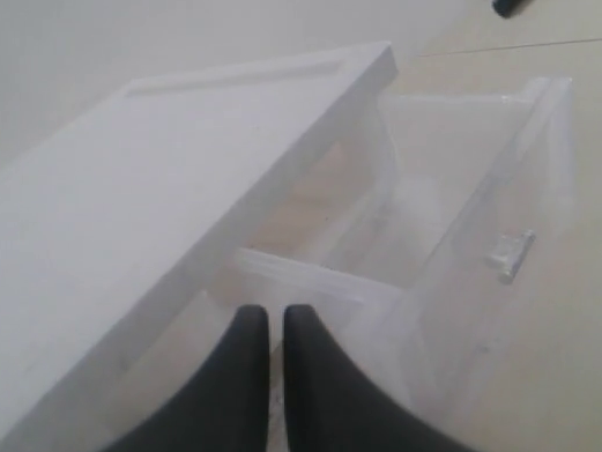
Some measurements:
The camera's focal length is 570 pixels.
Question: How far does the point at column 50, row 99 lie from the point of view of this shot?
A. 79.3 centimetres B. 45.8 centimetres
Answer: B

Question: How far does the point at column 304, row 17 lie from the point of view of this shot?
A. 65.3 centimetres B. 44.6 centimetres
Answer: A

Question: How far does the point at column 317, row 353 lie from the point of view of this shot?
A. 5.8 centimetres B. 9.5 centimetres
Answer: B

